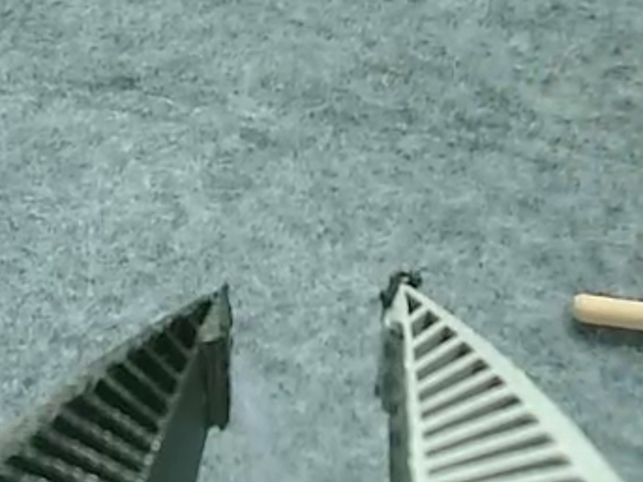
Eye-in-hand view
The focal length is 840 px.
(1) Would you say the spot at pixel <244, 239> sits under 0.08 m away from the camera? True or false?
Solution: False
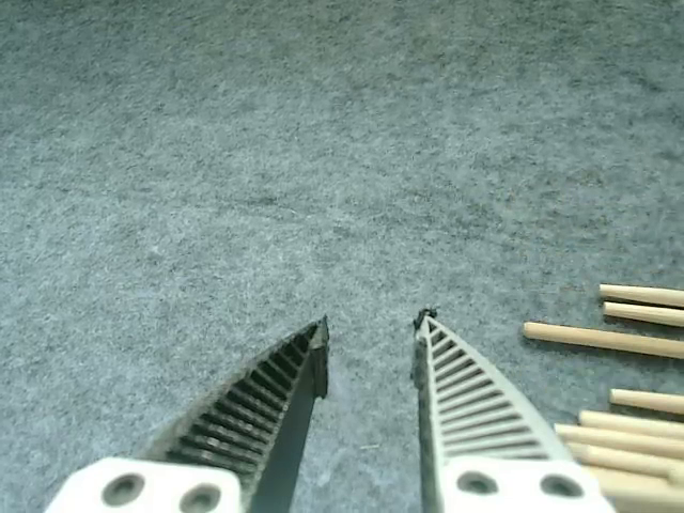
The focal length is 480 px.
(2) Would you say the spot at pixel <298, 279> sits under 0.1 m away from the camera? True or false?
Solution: False
